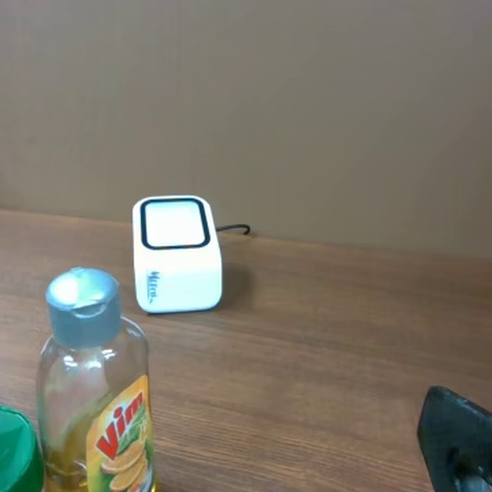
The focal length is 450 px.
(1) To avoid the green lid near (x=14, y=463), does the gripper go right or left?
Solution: right
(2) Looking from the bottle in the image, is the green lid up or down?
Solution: down
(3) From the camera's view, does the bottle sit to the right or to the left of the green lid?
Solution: right
